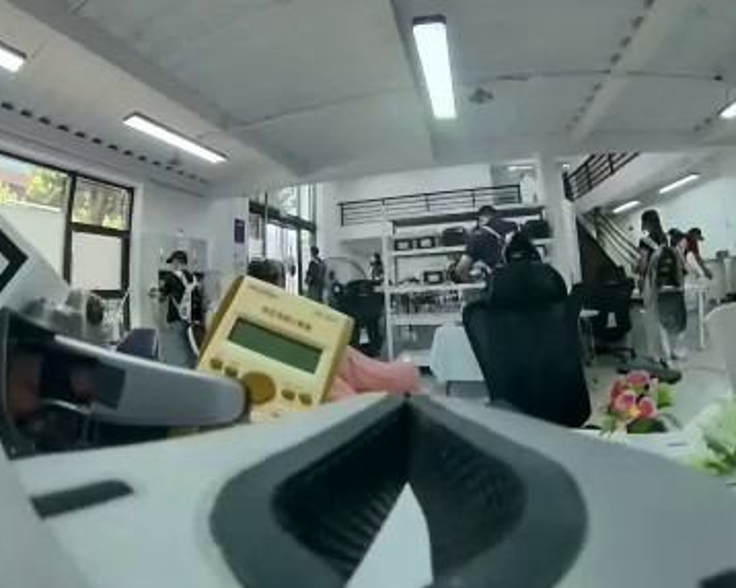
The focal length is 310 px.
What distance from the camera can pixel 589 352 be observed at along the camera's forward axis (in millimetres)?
2753

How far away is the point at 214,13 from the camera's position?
1.46 metres

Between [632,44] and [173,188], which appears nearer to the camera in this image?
[632,44]

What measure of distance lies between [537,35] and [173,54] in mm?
2817

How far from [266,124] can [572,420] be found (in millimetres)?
3520

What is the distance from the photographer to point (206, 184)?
4346 mm

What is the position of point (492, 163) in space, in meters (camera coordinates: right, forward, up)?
(1.549, 3.475, 1.633)

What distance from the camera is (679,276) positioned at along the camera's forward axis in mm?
2151

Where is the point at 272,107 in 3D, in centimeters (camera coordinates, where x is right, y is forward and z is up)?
(-97.2, 265.5, 175.4)

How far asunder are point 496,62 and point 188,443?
2980 mm

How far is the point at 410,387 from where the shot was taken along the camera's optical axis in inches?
66.62

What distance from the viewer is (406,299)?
3.63 meters

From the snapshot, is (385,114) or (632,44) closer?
(632,44)

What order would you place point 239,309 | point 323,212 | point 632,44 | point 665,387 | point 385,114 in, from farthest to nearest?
point 323,212 → point 385,114 → point 632,44 → point 665,387 → point 239,309

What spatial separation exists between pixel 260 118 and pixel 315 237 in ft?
6.00

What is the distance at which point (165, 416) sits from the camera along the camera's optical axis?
0.13 meters

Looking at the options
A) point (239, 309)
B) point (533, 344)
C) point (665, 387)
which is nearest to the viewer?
point (239, 309)

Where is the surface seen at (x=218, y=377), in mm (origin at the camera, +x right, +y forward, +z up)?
(-75, 152, -43)

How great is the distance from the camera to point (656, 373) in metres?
0.76

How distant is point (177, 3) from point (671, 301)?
4674mm

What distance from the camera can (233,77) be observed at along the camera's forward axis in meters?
2.15

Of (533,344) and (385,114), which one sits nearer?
(533,344)

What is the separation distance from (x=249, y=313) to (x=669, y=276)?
141.67 inches
